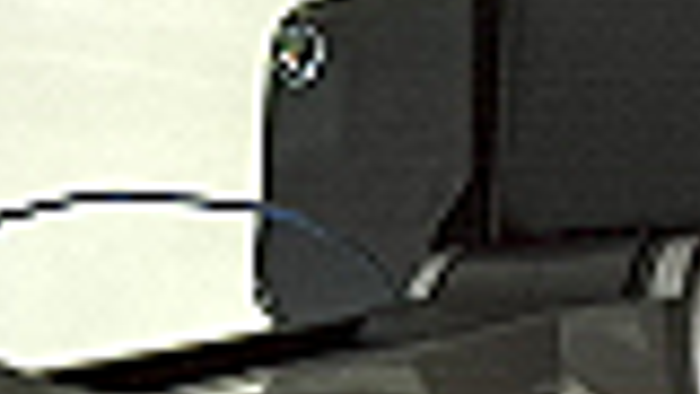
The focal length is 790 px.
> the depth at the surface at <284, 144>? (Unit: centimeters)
70.6
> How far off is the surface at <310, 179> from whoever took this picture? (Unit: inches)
26.7
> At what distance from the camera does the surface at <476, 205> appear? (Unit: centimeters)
56.3
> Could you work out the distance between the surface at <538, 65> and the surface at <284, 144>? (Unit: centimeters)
24.1
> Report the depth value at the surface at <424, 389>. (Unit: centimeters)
26.4
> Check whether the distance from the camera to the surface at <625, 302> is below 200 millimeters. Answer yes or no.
No.
